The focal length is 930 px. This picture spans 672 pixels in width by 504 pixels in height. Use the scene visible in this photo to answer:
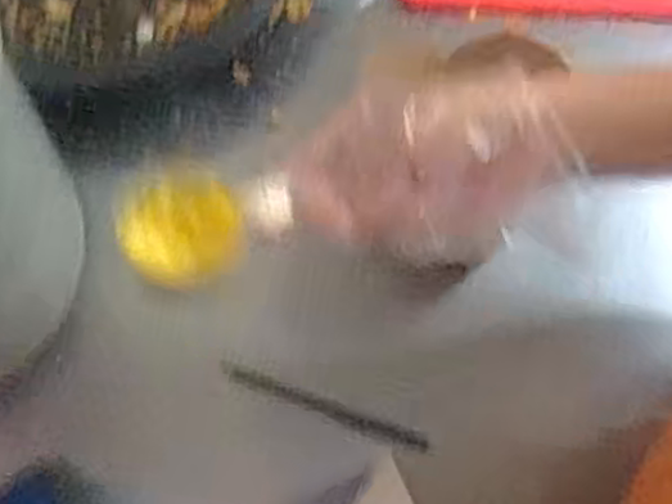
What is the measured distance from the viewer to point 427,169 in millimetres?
420

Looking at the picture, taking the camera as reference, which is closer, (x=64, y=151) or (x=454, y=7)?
(x=64, y=151)

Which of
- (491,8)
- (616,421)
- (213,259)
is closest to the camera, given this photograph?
(213,259)

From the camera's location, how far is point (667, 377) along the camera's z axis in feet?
1.977

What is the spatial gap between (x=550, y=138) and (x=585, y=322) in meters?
0.249

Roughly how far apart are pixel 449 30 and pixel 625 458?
1.096ft

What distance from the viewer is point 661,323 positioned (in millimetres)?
622

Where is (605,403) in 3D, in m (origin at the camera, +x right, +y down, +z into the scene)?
(0.176, 0.099, 0.604)

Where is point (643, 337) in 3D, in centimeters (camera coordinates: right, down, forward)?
(20.7, 5.7, 62.1)

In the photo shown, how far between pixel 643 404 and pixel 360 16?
35.0 cm

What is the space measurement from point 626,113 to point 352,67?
0.317m

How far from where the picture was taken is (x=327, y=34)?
70.1cm

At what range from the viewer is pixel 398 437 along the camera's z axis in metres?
0.602

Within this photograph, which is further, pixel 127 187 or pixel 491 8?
pixel 491 8

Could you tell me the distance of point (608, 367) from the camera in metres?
0.614

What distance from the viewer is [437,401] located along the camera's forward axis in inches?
24.05

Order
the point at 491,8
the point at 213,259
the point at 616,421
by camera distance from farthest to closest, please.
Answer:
the point at 491,8, the point at 616,421, the point at 213,259

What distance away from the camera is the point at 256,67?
2.246ft

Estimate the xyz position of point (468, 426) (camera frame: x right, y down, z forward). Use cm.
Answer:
(8.6, 11.4, 60.3)

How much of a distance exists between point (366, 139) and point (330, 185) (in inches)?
1.14

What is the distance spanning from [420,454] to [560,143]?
25.6 centimetres

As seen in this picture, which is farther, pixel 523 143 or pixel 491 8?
pixel 491 8

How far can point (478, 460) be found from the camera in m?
0.595
